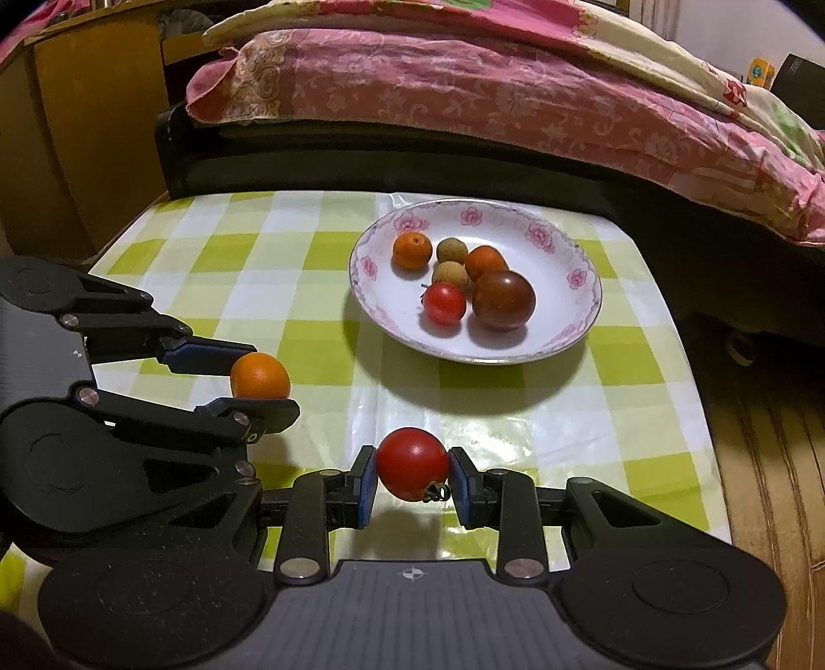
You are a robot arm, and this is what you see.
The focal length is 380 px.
Question: What's the actual width across the red cherry tomato near (413, 459), in cm? Use a full sentence.
Answer: The width of the red cherry tomato near (413, 459) is 2.5 cm.

Question: camera to the pink floral cover near (568, 105) distance pls
Measure in cm. Use a full sentence.
Answer: The range from the camera to the pink floral cover near (568, 105) is 28.2 cm.

Question: distance camera the red cherry tomato near (413, 459)
Measure in cm. Use a full sentence.
Answer: The distance between the lens and the red cherry tomato near (413, 459) is 12.8 cm.

